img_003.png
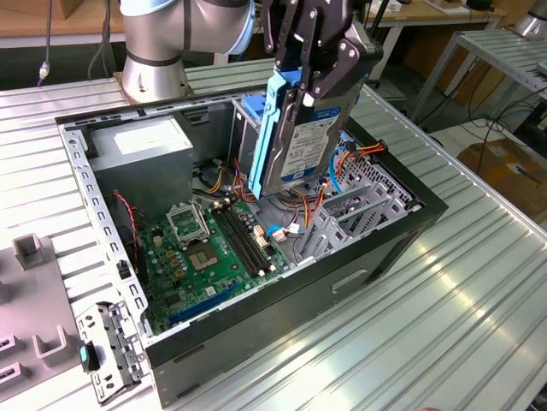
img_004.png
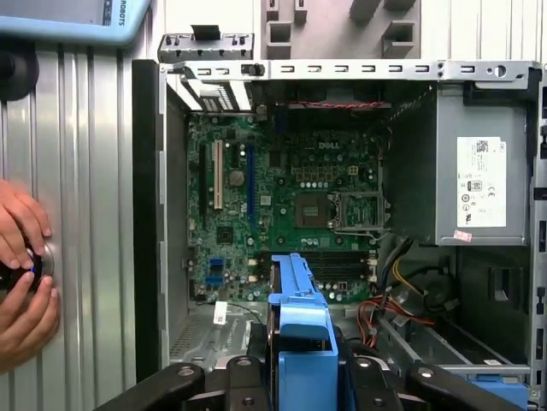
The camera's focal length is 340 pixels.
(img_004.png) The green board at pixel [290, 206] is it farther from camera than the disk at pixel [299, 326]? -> Yes
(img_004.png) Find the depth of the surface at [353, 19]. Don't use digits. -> Four hundred thirty-seven millimetres
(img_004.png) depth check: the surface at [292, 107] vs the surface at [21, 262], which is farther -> The surface at [21, 262]
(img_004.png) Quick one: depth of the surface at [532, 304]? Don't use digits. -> Two hundred eighty-three millimetres
